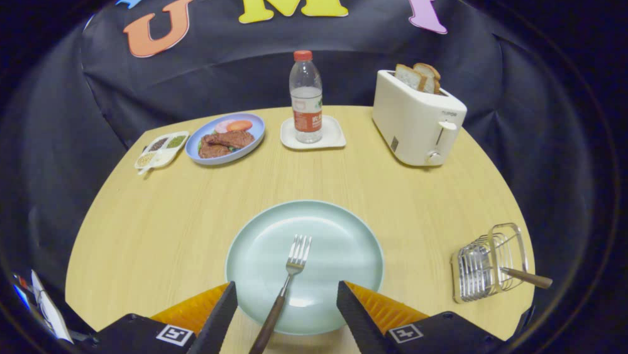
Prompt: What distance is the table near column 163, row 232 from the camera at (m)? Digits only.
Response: 0.268

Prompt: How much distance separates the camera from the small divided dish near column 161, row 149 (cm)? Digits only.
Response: 43.2

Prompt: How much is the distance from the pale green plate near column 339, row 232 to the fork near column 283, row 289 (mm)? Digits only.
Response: 118

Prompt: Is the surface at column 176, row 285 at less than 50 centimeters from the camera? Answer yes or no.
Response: Yes.

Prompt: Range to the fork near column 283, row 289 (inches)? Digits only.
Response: 8.0

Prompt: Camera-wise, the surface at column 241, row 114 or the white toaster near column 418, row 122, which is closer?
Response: white toaster near column 418, row 122

